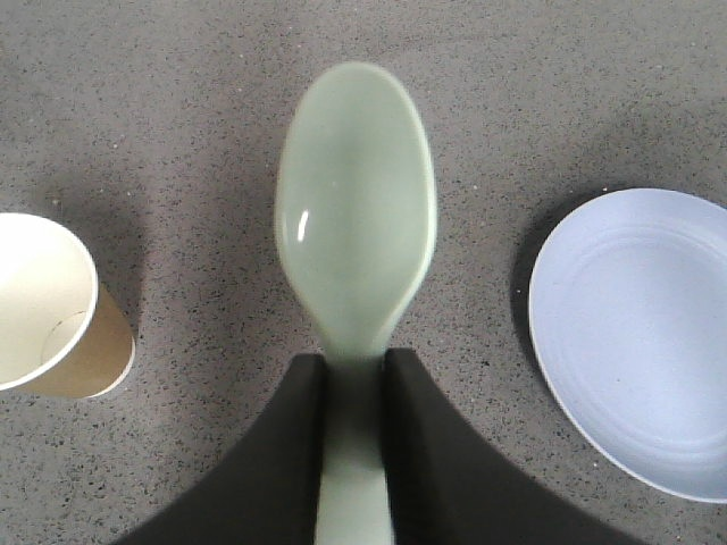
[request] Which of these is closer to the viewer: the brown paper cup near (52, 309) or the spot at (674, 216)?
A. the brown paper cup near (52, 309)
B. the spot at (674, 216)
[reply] A.
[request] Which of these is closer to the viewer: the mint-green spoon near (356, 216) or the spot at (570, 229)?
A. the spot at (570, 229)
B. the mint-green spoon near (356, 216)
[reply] B.
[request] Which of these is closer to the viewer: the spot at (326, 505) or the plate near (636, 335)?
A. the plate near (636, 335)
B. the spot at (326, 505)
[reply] B.
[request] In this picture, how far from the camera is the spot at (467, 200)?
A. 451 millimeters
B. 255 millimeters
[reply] A.
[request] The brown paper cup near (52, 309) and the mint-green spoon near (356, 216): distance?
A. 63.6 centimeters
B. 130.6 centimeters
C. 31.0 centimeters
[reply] C.
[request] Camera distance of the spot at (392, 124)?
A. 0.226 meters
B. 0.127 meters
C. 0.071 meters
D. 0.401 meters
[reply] B.
